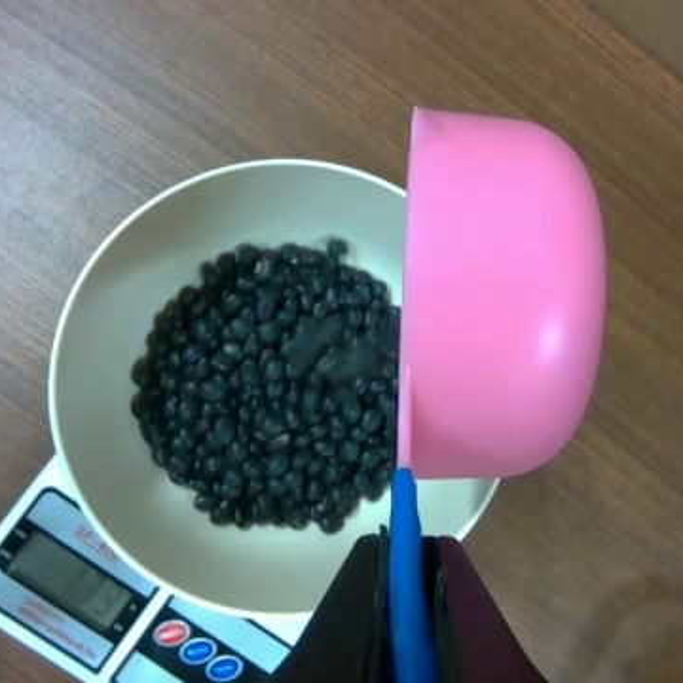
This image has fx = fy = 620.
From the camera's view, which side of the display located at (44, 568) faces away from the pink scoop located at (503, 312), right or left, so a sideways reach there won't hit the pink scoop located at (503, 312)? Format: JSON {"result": "left"}
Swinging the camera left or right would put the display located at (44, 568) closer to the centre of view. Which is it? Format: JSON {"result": "left"}
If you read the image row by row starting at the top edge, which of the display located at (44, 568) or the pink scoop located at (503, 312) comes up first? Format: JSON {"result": "the pink scoop"}
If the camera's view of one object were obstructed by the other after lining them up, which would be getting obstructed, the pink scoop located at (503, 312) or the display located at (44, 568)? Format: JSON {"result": "the display"}
